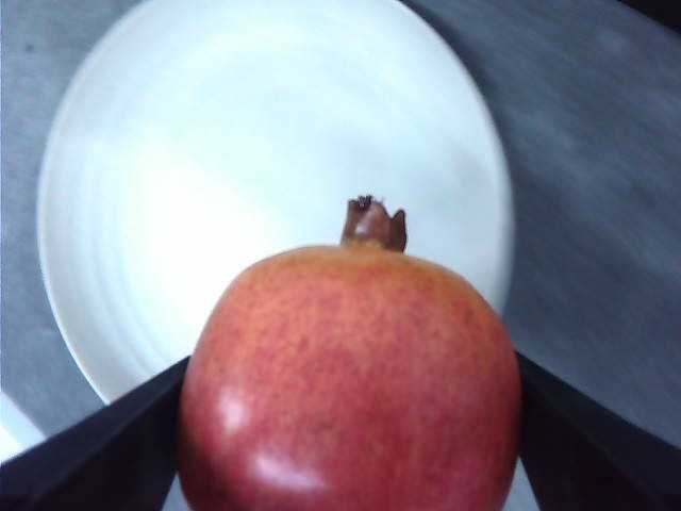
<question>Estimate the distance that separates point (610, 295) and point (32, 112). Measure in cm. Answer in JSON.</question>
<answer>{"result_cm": 28.4}</answer>
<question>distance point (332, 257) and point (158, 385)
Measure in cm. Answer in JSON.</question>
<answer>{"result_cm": 4.4}</answer>
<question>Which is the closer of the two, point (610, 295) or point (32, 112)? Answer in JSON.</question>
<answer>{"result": "point (610, 295)"}</answer>
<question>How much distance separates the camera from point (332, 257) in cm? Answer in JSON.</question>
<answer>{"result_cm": 9.9}</answer>
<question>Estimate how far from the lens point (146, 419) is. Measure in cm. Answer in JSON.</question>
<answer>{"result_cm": 8.6}</answer>
